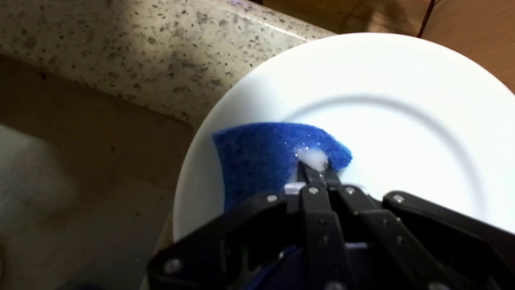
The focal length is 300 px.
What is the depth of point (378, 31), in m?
1.038
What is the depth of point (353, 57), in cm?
16.6
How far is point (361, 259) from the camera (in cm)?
9.0
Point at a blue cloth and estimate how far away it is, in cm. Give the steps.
Position in the image: (257, 157)
Edge pixels: (222, 172), (329, 133)
Apparent size = √((329 - 222)² + (172 - 133)²) = 114 px
True size ≈ 6.6 cm
Depth = focal length · true size / apparent size = 300 · 6.6 / 114 = 17.4 cm
